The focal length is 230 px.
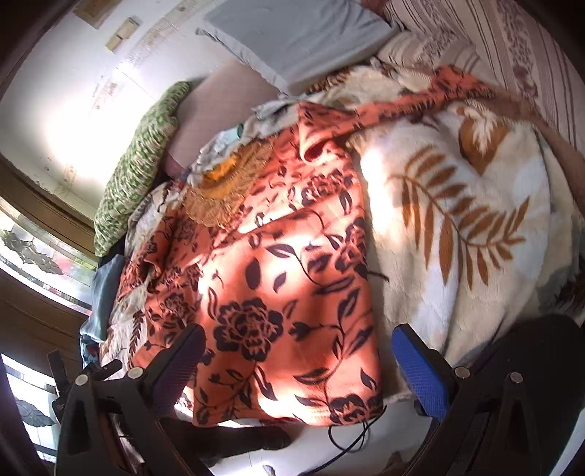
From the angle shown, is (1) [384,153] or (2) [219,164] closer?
(1) [384,153]

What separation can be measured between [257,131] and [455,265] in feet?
1.76

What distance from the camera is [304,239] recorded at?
24.1cm

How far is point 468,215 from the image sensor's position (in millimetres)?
167

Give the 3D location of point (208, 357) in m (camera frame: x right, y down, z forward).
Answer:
(-0.095, 0.107, 0.212)

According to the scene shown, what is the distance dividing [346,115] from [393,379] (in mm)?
383

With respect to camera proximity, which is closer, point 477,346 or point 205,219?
point 477,346

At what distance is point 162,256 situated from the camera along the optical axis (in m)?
0.44

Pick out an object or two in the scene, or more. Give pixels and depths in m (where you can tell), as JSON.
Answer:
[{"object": "leaf-print blanket", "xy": [449, 219], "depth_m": 0.165}, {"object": "gold lace collar", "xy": [223, 197]}, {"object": "striped cushion", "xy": [512, 48]}, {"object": "green checked pillow", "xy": [135, 171], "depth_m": 0.585}, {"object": "cable", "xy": [354, 445]}, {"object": "grey pillow", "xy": [292, 37]}]

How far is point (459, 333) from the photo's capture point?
14.9cm

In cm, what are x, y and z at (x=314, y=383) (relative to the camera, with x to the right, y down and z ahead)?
(1.6, 11.4, 18.2)

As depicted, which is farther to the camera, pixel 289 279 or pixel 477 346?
pixel 289 279

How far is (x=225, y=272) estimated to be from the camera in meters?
0.24

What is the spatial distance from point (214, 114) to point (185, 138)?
132 millimetres

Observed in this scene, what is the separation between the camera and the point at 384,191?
0.741 ft

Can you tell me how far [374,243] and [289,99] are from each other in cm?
47.5

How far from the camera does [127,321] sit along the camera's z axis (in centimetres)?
44.9

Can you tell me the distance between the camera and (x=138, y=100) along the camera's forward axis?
637mm
